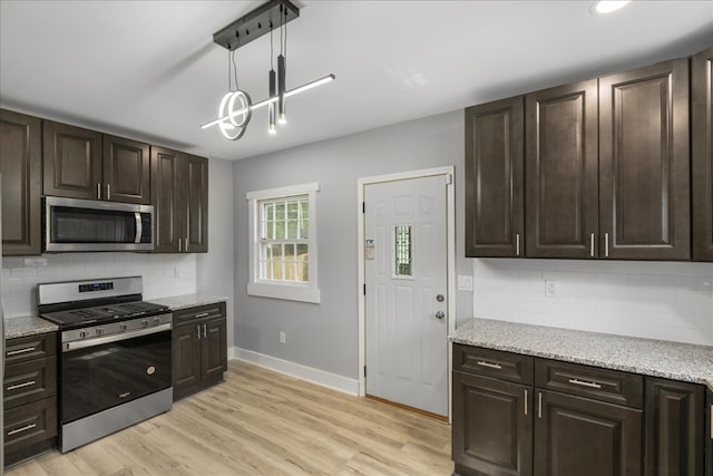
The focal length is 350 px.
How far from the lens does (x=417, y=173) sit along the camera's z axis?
3.14 meters

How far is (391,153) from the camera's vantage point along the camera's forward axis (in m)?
3.31

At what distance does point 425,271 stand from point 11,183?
3.25 m

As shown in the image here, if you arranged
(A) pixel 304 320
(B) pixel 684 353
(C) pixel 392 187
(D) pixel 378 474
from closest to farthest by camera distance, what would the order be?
1. (B) pixel 684 353
2. (D) pixel 378 474
3. (C) pixel 392 187
4. (A) pixel 304 320

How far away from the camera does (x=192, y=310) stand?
11.4 ft

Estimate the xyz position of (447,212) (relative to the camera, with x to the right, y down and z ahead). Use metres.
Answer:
(0.77, -0.22, 2.98)

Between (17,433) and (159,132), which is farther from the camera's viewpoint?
(159,132)

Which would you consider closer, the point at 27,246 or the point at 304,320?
the point at 27,246

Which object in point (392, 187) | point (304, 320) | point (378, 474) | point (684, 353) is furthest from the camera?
point (304, 320)

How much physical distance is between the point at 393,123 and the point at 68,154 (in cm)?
275

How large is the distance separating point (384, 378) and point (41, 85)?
11.6 ft

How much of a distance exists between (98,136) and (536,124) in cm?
349

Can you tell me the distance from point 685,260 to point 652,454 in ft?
3.32

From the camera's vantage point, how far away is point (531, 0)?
63.6 inches

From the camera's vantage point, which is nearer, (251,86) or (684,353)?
(684,353)

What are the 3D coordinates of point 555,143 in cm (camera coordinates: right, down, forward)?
(127, -60, 223)

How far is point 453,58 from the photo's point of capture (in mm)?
2129

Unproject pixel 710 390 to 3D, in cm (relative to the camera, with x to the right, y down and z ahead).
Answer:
(161, 70, 160)

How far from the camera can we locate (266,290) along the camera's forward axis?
13.9ft

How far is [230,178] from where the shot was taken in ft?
15.3

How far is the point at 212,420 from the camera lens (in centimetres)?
303

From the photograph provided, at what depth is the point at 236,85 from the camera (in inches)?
93.9

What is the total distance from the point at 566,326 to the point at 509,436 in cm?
90
